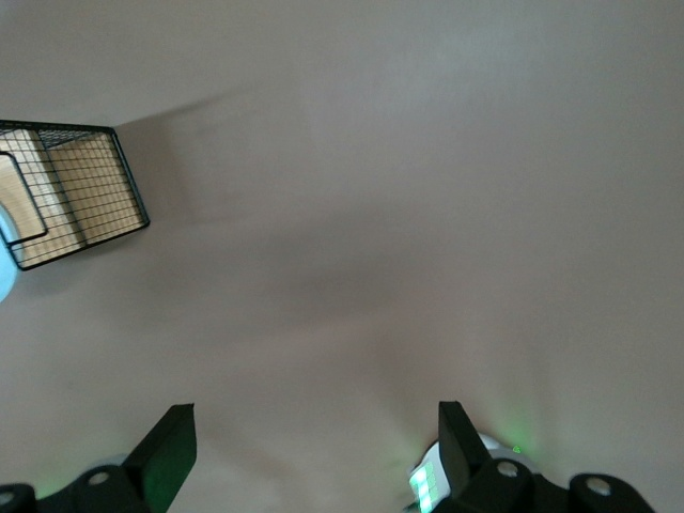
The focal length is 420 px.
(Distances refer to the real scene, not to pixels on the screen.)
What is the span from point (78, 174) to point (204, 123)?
0.626 ft

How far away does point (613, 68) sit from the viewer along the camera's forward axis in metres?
0.527

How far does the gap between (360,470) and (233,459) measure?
24.5 cm

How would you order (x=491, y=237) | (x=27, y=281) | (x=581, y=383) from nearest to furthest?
(x=491, y=237)
(x=581, y=383)
(x=27, y=281)

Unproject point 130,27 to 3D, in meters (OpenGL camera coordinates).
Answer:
(-0.303, 0.328, -0.581)

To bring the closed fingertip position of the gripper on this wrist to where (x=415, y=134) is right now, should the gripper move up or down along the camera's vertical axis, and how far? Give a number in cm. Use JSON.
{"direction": "up", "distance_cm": 23.4}

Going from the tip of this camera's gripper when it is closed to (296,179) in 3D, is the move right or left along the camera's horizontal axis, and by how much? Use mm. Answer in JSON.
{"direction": "left", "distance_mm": 61}

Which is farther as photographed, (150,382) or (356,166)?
(150,382)

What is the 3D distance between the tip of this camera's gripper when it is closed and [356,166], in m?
0.479

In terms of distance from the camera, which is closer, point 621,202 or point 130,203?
point 621,202

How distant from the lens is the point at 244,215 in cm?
64.4

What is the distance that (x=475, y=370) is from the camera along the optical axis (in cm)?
67.6

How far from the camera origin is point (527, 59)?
536 mm

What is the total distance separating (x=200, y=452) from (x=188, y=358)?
0.207 metres

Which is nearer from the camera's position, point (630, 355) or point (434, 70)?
point (434, 70)

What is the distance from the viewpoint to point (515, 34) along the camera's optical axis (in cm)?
52.9

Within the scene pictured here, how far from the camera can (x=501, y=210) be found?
0.596 metres

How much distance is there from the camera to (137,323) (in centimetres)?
72.5

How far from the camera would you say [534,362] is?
0.659 metres

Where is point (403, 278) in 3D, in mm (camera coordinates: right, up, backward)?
(91, -31, -644)

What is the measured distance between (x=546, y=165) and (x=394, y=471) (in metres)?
0.585

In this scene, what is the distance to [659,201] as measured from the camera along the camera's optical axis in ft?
1.861

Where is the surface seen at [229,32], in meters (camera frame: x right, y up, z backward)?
(-0.160, 0.312, -0.568)

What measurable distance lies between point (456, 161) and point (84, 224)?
1.770ft

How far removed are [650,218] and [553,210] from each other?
133 mm

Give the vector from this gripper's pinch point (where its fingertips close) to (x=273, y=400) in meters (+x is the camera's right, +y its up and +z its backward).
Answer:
(-0.118, -0.195, -0.576)

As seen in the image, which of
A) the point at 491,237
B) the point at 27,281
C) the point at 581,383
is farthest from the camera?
the point at 27,281
